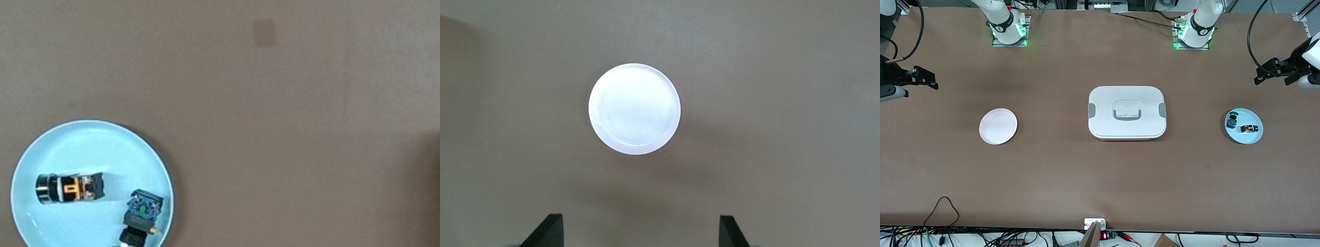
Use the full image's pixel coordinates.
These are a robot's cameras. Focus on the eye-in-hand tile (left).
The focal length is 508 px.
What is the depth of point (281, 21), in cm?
57.2
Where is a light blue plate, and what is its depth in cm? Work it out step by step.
Position in the image: (62, 239)
Edges: (11, 199), (174, 199)
Span in pixels = 174 - 11 = 163 px
Real span ~ 18.9 cm
Depth = focal length * real span / span in pixels = 508 * 18.9 / 163 = 58.9 cm
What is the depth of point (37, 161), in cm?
58.2
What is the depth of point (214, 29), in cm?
57.2
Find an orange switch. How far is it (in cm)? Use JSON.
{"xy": [69, 187], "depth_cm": 55.7}
